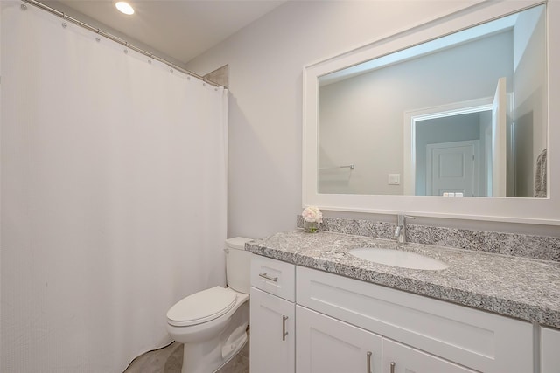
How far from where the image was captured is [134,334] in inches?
55.2

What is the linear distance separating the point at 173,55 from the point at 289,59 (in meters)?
1.47

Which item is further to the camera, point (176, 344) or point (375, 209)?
point (176, 344)

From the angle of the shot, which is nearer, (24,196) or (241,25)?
(24,196)

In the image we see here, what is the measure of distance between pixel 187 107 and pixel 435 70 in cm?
165

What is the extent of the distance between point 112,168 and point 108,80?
0.53m

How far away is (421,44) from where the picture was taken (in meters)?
1.12

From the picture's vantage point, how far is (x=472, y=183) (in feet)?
3.30

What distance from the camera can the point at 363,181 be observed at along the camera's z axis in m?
1.32

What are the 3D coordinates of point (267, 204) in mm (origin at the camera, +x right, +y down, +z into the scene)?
(-102, 148, 1737)

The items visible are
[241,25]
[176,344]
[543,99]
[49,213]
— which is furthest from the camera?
[241,25]

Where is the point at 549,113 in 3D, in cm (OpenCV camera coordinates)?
(107, -29, 86)

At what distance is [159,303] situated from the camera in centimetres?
154

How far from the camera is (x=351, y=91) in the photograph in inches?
54.3

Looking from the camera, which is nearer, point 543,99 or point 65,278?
point 543,99

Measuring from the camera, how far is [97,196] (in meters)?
1.27

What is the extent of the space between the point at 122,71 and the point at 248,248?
137cm

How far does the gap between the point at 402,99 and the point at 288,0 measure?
1.14 meters

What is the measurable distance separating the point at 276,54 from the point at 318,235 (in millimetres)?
1386

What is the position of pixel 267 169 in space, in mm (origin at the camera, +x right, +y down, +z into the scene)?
(-102, -140, 1731)

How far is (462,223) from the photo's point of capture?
102 cm

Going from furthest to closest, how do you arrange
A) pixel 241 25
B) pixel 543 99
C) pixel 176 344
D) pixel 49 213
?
pixel 241 25, pixel 176 344, pixel 49 213, pixel 543 99

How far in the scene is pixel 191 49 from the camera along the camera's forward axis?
2188 millimetres
